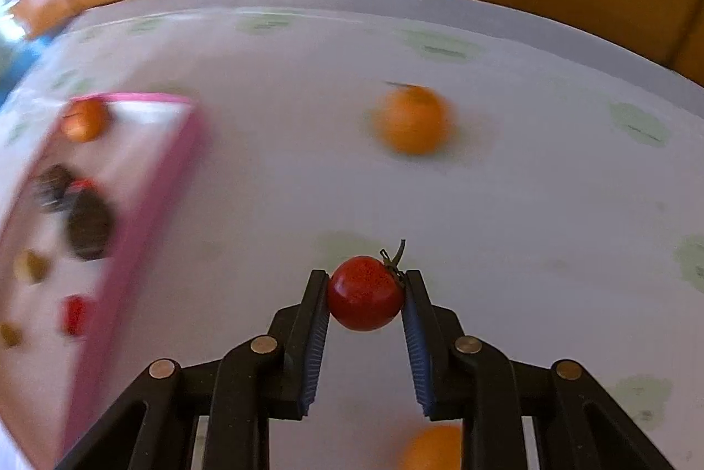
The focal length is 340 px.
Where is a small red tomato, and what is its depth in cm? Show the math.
Pixel: (364, 296)
Endpoints: (336, 268), (389, 321)
Apparent size = sqrt((389 - 336)^2 + (321 - 268)^2) = 75 px
Real size: about 2.4 cm
Depth = focal length * real size / apparent size = 340 * 2.4 / 75 = 10.9 cm
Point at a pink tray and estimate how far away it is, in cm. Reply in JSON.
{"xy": [149, 129], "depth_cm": 23.1}
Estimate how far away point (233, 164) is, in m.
0.21
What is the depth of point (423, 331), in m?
0.08
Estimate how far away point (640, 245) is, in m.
0.16
